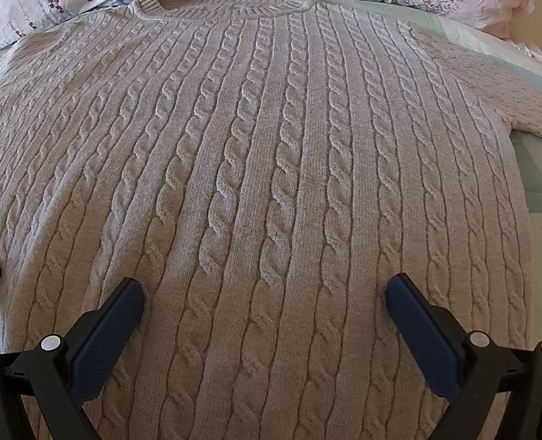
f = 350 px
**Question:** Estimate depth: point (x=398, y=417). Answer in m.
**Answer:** 0.084 m

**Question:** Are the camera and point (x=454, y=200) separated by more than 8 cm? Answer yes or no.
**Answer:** Yes

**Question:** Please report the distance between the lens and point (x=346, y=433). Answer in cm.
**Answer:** 8.2 cm

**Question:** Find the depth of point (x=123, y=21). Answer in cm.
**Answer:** 22.3 cm

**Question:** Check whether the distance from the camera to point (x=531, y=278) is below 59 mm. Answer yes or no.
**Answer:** No

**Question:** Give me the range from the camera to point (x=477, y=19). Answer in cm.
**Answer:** 29.4 cm

